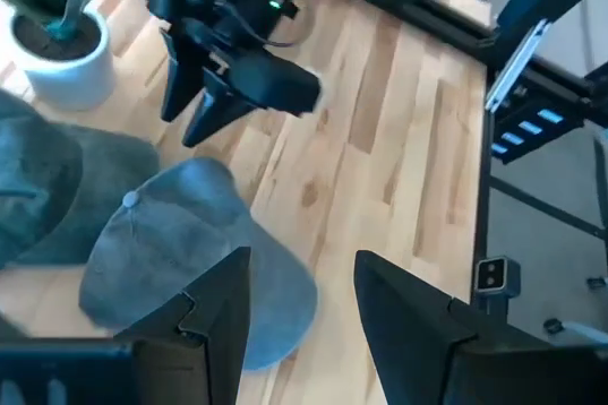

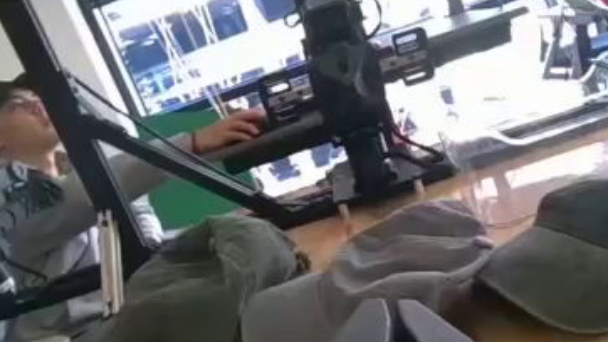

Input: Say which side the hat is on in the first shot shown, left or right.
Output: left
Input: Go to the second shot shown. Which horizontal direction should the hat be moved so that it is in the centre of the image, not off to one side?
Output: left
